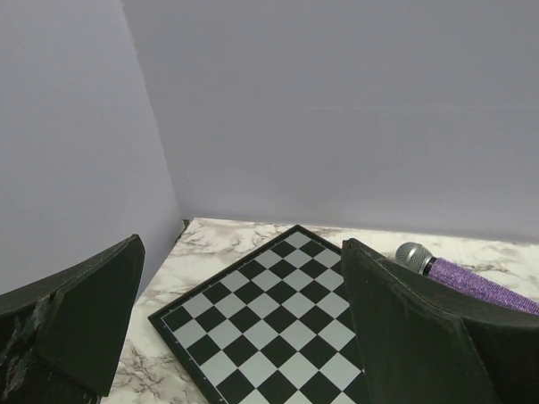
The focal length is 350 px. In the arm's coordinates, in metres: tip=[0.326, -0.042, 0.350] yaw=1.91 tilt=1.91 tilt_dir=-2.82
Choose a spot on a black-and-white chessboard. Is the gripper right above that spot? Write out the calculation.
Black-and-white chessboard: at (262, 336)
Where the gripper would land: below the image
Offset right in the image ≈ -0.010 m
Offset up in the image ≈ 0.195 m
Image right, in the arm's axes = (cos(yaw), sin(yaw)) = (cos(1.91), sin(1.91)) = (-0.333, 0.943)
Image up, in the arm's axes = (-sin(yaw), cos(yaw)) = (-0.943, -0.333)
Move = offset right × image right + offset up × image up = -0.010 × (-0.333, 0.943) + 0.195 × (-0.943, -0.333) = (-0.181, -0.074) m
Goal = tip + move = (0.326, -0.042) + (-0.181, -0.074) = (0.145, -0.116) m
Length of the move = √((-0.181)² + (-0.074)²) = 0.196 m
Lined up (within 0.02 m)? 0.196 ≥ 0.02, so no
